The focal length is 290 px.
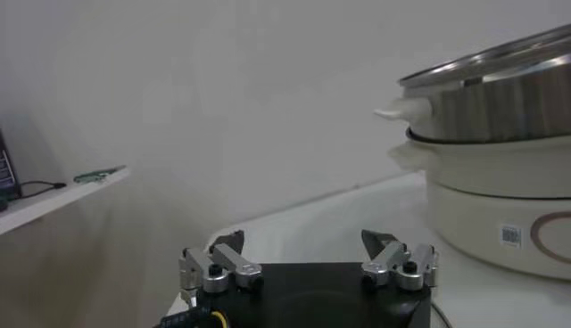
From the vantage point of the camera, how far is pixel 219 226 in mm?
723

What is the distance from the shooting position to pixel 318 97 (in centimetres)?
64.2

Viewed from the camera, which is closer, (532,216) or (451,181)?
(532,216)

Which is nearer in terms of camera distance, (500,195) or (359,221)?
(500,195)

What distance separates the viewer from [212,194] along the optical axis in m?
0.705

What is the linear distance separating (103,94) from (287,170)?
457 mm

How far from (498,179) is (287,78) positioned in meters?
0.460

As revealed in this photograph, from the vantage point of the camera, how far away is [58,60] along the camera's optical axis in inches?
25.65

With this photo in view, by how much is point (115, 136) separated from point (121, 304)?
1.501 feet

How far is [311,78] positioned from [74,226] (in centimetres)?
69.9

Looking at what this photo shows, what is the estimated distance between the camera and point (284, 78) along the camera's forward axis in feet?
2.089

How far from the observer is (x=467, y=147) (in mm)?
284

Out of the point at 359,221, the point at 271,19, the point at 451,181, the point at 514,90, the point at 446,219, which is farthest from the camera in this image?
the point at 271,19

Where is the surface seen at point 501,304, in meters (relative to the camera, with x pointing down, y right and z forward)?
(0.129, 0.200, 0.272)

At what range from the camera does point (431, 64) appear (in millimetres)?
616

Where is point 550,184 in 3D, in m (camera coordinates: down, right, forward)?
(0.016, 0.226, 0.249)

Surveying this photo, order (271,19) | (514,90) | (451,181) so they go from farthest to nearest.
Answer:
1. (271,19)
2. (451,181)
3. (514,90)

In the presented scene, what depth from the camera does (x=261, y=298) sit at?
0.146 metres

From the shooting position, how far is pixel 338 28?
1.991ft

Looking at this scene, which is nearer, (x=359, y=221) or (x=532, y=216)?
(x=532, y=216)

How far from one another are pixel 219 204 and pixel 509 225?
1.890ft

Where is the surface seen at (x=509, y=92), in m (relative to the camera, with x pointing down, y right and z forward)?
(-0.062, 0.186, 0.243)

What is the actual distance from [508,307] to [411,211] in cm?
23.2
